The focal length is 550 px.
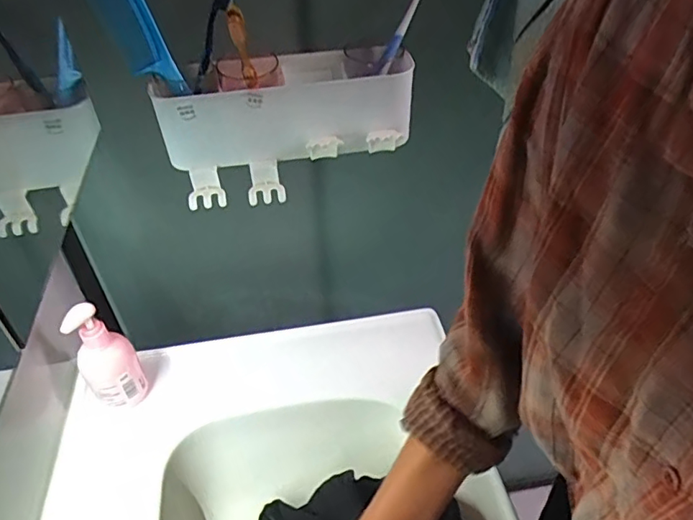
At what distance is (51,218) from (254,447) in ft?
1.156

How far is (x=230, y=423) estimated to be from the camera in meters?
0.668

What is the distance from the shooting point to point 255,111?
0.547 meters

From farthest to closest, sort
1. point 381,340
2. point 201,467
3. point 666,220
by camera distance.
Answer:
1. point 381,340
2. point 201,467
3. point 666,220

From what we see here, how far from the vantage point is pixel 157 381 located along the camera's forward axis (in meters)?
0.705

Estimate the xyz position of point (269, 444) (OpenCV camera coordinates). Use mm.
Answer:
(-96, 229, 682)

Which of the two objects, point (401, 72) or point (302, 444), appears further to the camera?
point (302, 444)

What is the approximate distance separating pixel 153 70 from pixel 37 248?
0.769ft

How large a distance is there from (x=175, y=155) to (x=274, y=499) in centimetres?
43.2

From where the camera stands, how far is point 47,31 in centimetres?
56.1

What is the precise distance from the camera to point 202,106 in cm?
53.5

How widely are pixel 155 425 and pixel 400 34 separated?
554mm

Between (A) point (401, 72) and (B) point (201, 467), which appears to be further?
(B) point (201, 467)

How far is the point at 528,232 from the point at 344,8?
1.496ft

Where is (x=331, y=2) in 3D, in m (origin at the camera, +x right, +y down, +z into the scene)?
(-0.018, -0.305, 0.652)

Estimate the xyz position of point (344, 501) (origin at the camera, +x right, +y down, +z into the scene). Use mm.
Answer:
(-2, 271, 618)

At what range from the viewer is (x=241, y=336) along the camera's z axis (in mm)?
742

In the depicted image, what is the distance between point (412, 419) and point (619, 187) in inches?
10.86

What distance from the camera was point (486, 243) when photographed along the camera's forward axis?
37.7 centimetres

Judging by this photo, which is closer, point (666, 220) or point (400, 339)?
point (666, 220)

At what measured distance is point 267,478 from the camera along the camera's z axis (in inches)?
26.90

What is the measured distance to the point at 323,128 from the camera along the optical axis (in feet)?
1.845

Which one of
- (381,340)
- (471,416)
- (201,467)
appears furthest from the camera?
(381,340)
